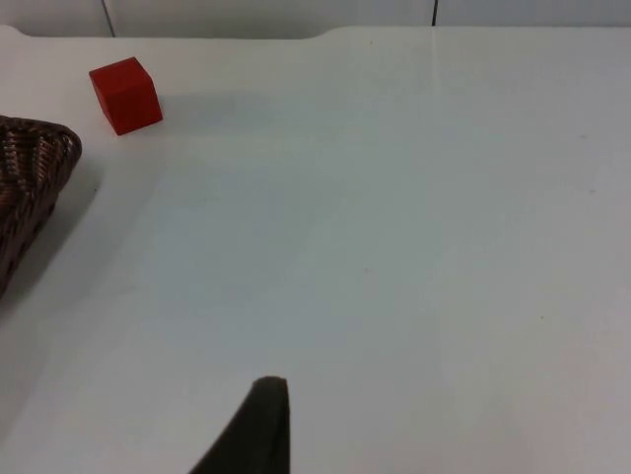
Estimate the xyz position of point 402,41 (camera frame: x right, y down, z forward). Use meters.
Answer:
(0.103, -0.247, 0.704)

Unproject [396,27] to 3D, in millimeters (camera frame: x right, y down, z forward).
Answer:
(99, -272, 726)

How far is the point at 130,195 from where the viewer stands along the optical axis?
0.553m

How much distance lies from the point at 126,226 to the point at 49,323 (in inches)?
4.21

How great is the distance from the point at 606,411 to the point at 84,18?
2.314 feet

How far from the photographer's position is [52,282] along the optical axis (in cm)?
49.0

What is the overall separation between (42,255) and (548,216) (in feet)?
1.412

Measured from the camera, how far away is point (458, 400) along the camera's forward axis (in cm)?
41.2

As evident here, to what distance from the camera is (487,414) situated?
15.94 inches

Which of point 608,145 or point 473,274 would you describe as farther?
point 608,145

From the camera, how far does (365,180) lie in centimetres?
55.7

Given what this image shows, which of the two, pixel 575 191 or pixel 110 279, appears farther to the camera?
pixel 575 191

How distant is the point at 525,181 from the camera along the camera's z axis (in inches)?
21.58

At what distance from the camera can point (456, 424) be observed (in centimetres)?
40.1

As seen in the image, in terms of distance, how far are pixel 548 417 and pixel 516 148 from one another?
0.275m

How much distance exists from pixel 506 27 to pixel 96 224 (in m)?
0.520

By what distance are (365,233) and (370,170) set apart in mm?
81

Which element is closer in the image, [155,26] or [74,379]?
[74,379]

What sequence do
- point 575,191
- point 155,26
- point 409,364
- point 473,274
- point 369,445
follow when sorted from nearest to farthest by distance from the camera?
1. point 369,445
2. point 409,364
3. point 473,274
4. point 575,191
5. point 155,26

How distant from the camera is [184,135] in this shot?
0.606 m

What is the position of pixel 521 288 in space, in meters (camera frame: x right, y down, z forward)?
(0.161, 0.027, 0.471)

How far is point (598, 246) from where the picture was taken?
0.496 metres

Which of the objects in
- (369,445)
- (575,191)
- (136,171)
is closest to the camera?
(369,445)
